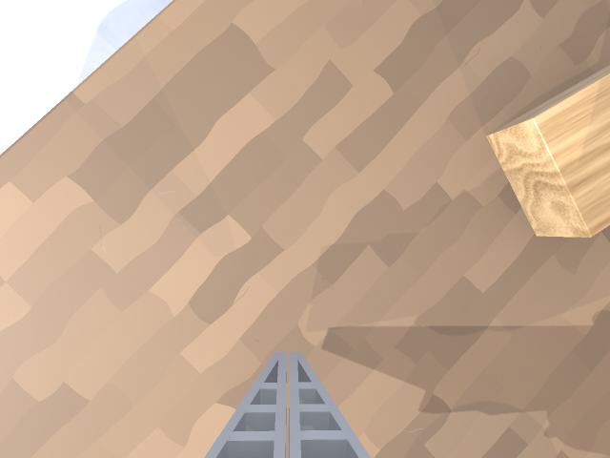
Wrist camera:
What's the straight-line gap from fingertip to the block (cm)? Leave out the unit. -> 14.3
What is the distance between the camera and the point at (370, 359) (cm)? Leave out the unit. -> 18.8
Horizontally speaking, is the point at (370, 359) right of the tool tip? (yes/no) -> Yes.
